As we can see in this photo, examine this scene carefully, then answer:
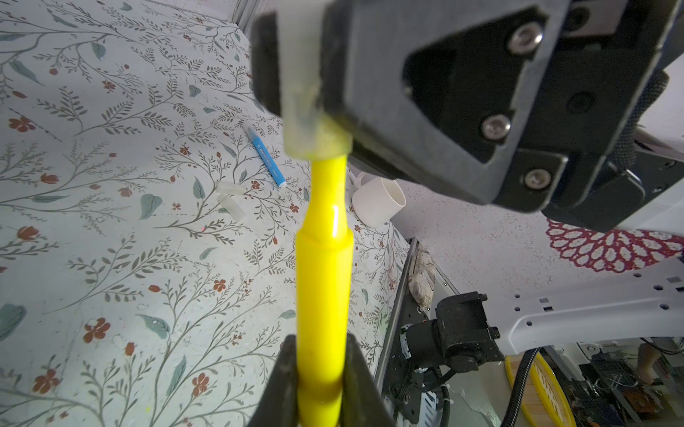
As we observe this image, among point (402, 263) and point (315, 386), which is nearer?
point (315, 386)

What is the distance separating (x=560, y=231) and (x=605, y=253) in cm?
9.0

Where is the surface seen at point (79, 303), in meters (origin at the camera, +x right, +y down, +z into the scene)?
(-0.195, 0.069, 0.189)

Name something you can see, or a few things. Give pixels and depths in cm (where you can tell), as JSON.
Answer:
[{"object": "blue pen", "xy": [267, 158], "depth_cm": 40.3}, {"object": "yellow pen", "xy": [321, 295]}, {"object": "white cup", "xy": [378, 199], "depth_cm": 49.1}]

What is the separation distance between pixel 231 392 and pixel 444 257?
0.60 metres

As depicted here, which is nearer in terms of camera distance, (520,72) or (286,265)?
(520,72)

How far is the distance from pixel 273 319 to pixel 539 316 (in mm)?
324

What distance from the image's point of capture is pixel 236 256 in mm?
293

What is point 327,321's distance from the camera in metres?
0.06

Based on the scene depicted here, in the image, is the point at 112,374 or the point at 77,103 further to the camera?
the point at 77,103

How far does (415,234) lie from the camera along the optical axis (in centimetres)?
66.9

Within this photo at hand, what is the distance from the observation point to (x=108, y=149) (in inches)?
10.19

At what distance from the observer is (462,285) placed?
67.0cm

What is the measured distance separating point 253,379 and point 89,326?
5.70 inches

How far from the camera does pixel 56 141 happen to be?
9.12 inches

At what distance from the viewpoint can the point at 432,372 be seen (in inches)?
15.35

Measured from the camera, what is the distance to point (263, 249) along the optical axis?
323 millimetres

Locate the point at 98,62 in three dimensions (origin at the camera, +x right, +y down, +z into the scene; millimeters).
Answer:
(-285, -176, 301)
